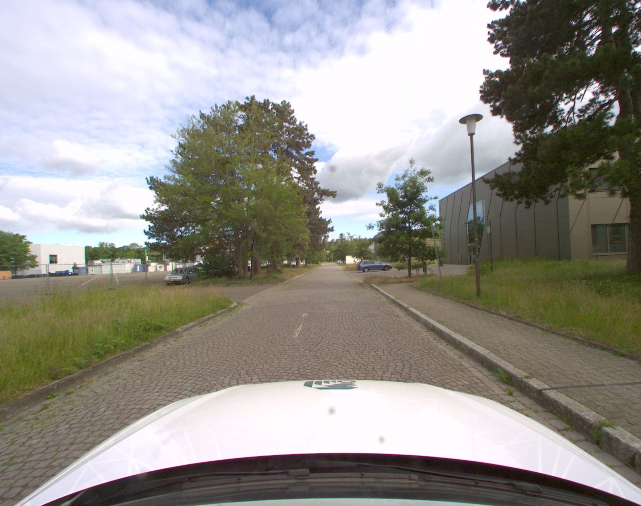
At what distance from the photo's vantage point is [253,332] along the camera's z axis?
7238mm

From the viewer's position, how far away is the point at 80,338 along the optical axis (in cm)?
582

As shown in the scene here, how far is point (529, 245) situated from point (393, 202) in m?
15.7

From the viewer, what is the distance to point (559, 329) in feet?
18.0

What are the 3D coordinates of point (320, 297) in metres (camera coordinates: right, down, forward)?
(0.01, 1.86, 13.50)

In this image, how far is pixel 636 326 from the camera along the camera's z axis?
4.90 meters

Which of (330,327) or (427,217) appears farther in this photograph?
(427,217)

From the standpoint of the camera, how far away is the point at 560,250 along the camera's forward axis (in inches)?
936

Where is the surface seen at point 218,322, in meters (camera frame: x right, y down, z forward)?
(-2.88, 1.96, 9.08)

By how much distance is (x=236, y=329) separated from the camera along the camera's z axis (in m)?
7.82

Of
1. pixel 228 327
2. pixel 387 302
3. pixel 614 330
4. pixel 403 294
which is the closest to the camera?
pixel 614 330

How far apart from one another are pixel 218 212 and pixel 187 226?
1183cm

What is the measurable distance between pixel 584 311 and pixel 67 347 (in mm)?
9094

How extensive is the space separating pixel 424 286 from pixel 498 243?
76.8 feet

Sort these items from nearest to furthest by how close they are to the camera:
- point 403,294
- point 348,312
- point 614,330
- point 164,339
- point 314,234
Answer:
point 614,330
point 164,339
point 348,312
point 403,294
point 314,234

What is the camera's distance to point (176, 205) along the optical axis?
2645 cm

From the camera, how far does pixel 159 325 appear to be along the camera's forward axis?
7.31 m

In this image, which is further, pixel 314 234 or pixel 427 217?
pixel 314 234

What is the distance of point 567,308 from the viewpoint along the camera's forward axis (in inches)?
258

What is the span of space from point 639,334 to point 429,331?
11.0 feet

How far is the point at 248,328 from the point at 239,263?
759 inches

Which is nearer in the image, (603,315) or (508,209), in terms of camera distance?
(603,315)

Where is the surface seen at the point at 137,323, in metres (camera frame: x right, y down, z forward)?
(-4.19, 1.60, 7.37)
